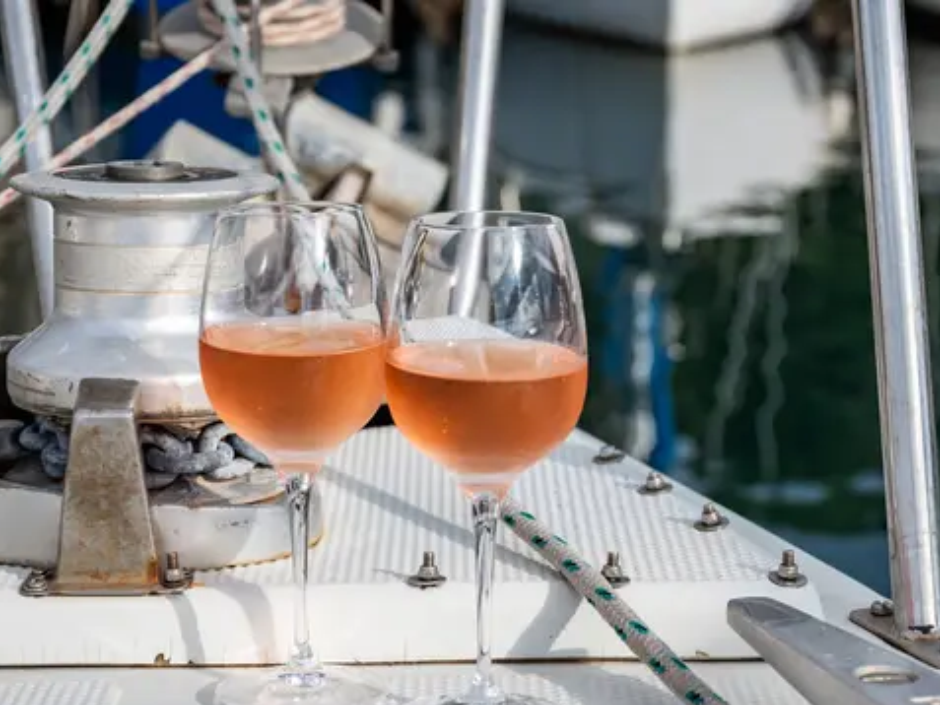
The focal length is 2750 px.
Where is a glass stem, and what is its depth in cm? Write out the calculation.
Location: (483, 593)
Edge pixels: (483, 702), (485, 493)
Apparent size = sqrt((485 - 483)**2 + (702 - 493)**2) = 209 px
Physical size ~ 8.5 cm
Depth = focal length * physical size / apparent size = 2750 * 8.5 / 209 = 111.8 cm
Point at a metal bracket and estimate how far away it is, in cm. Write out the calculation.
Location: (105, 507)
Edge pixels: (105, 379), (107, 595)
Apparent size = sqrt((107 - 105)**2 + (595 - 379)**2) = 216 px
Physical size ~ 9.5 cm
Depth = focal length * physical size / apparent size = 2750 * 9.5 / 216 = 120.9 cm
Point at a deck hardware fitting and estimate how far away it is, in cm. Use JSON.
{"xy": [923, 640], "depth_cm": 122.7}
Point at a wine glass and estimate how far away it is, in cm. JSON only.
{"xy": [485, 412], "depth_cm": 107.7}
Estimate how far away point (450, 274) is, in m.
1.082
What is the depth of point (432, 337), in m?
1.088
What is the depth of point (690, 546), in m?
1.282
